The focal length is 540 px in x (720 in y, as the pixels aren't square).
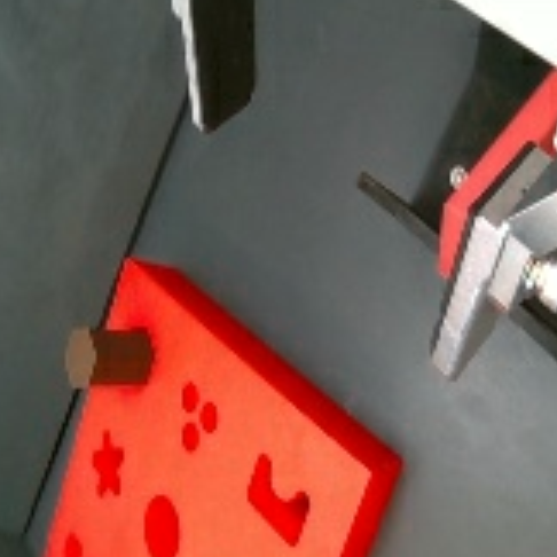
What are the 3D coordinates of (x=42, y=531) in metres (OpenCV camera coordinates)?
(-0.235, 0.190, 0.533)

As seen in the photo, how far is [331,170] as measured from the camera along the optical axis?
37.7 centimetres

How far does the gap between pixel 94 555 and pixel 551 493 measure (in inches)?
12.87

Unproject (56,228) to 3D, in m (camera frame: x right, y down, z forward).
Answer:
(-0.190, -0.032, 0.468)

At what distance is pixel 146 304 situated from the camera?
1.312 feet

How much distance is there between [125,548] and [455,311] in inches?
13.71

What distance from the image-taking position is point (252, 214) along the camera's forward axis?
1.355 feet

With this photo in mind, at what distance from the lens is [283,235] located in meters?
0.395

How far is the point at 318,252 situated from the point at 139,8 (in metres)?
0.205

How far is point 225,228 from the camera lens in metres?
0.427

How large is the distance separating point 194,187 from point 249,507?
0.679ft

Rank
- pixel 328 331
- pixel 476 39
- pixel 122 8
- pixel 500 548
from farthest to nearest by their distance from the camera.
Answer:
pixel 122 8, pixel 328 331, pixel 476 39, pixel 500 548

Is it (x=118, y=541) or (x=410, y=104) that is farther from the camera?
(x=118, y=541)

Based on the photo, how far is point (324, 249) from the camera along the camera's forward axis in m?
0.375

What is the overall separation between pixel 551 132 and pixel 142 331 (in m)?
0.280

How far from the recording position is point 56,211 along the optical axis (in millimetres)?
464

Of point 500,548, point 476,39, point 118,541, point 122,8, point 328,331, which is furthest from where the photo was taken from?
point 122,8

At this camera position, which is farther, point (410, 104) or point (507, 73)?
point (410, 104)

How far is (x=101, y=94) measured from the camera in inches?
17.45

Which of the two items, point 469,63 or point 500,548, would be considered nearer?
point 500,548

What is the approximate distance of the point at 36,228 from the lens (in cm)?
46.6

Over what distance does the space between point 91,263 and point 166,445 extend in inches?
6.56

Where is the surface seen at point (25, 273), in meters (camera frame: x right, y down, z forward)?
(-0.220, -0.003, 0.474)
